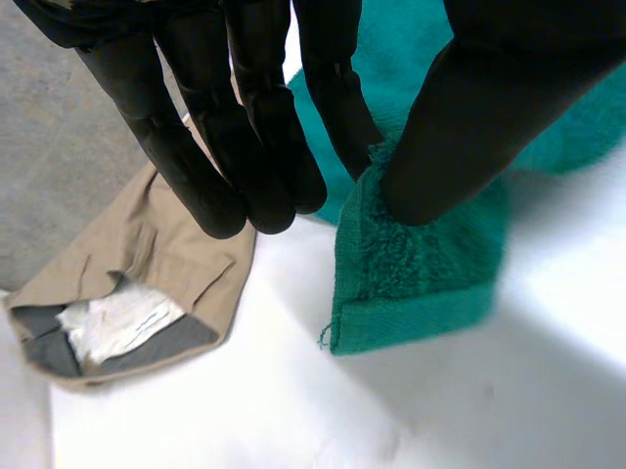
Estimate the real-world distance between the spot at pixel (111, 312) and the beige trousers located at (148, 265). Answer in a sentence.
The distance of the spot at pixel (111, 312) from the beige trousers located at (148, 265) is about 2.9 in.
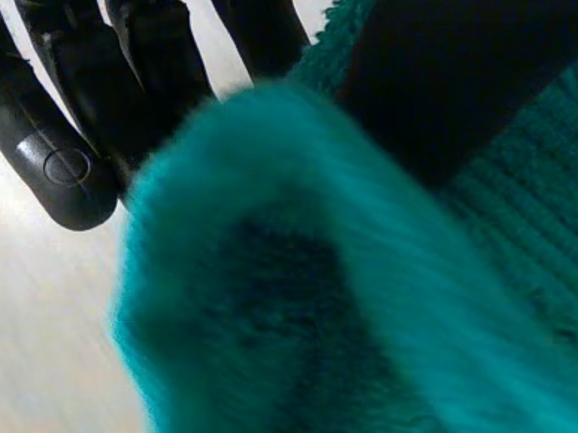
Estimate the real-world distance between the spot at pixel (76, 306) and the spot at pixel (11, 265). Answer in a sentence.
The distance of the spot at pixel (76, 306) from the spot at pixel (11, 265) is about 3.3 in.
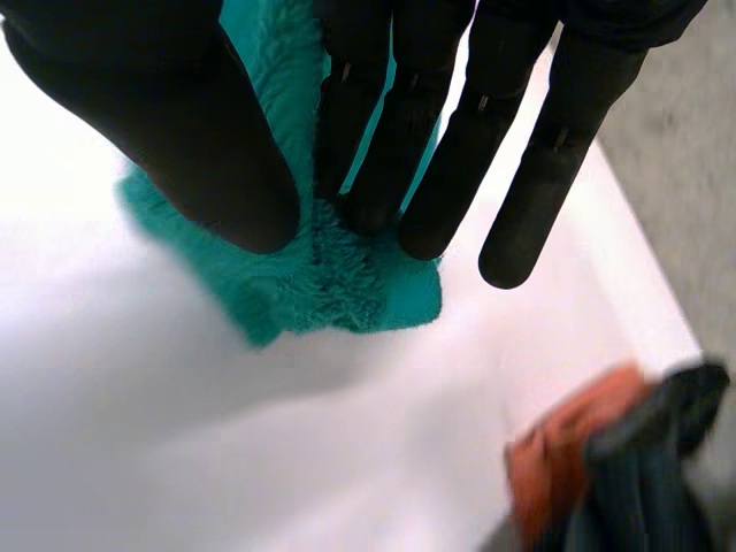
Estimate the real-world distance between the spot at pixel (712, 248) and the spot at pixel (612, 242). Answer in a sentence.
The distance of the spot at pixel (712, 248) from the spot at pixel (612, 242) is about 5.0 in.
